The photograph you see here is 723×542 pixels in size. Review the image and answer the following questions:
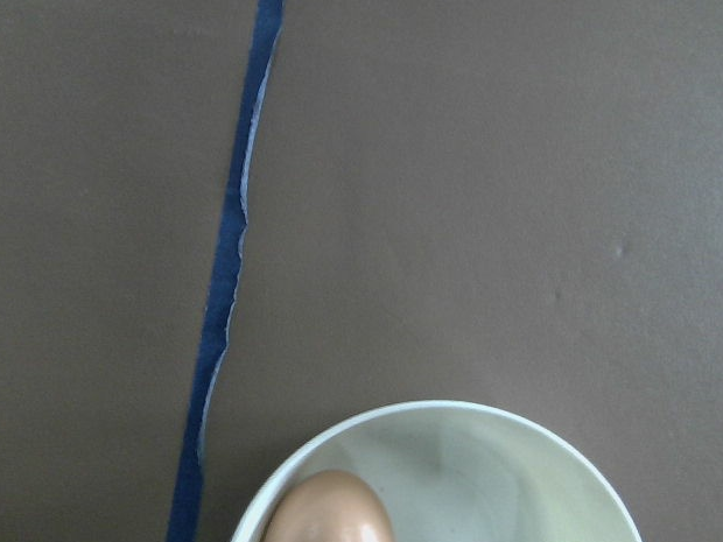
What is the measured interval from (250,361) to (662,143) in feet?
0.571

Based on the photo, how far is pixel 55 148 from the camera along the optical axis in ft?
0.645

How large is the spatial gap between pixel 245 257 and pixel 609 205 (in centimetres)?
13.6

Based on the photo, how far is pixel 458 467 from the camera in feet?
0.638

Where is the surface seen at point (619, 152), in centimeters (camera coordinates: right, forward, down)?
(9.7, 20.4, -4.5)

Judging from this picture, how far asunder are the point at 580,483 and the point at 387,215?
0.113 m

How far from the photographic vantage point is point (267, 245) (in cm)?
19.7

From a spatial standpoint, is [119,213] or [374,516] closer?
[374,516]

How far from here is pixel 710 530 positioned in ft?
0.654

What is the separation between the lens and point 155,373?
19.4cm

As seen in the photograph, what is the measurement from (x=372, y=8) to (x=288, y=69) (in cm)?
3.9

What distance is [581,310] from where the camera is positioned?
201 mm

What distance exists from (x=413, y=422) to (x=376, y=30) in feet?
0.472

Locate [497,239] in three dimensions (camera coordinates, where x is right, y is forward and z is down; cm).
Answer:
(5.0, 20.1, -1.2)

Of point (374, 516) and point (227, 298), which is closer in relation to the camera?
point (374, 516)

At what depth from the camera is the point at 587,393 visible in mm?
200

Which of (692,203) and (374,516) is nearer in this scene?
(374,516)

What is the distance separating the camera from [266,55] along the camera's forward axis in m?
0.200

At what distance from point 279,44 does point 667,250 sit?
164 millimetres

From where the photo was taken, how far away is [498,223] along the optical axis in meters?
0.201

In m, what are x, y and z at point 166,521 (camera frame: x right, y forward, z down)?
(-0.070, 0.192, 0.089)
